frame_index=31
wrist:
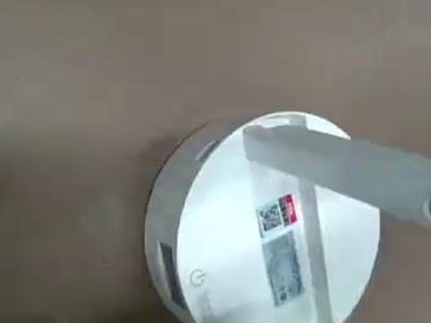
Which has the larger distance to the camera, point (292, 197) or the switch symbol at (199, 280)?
point (292, 197)
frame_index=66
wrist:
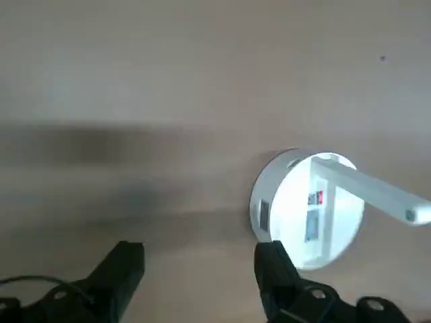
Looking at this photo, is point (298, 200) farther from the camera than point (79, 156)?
yes
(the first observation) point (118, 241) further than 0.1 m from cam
yes
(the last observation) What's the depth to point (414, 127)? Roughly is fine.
0.34 m
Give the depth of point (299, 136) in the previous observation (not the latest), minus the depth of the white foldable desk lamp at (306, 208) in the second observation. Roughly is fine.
-0.07 m
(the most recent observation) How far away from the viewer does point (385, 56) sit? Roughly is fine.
0.30 m
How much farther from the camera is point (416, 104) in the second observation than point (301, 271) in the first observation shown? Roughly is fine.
0.11 m
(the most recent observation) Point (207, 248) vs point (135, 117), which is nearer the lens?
point (135, 117)
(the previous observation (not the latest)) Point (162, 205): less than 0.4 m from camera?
yes
